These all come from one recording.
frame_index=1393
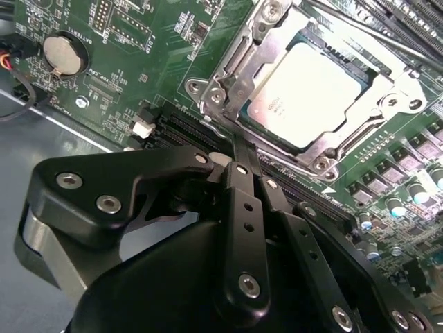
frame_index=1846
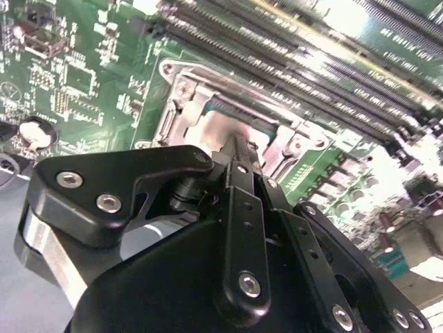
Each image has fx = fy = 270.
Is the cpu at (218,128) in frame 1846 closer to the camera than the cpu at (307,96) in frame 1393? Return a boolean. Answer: false
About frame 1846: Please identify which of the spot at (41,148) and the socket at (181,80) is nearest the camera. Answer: the socket at (181,80)
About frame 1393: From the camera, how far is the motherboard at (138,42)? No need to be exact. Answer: around 0.14 metres
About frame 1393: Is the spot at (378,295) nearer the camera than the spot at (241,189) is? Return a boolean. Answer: true
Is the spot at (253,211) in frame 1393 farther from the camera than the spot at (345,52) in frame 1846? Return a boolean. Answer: false
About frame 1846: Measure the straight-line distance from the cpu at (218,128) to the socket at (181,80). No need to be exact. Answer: around 0.03 metres
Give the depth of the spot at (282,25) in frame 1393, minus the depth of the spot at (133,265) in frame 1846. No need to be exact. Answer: 0.05 metres
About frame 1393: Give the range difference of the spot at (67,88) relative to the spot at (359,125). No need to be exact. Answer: around 0.02 metres
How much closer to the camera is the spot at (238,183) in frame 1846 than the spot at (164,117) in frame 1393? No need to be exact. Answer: 0.03 metres
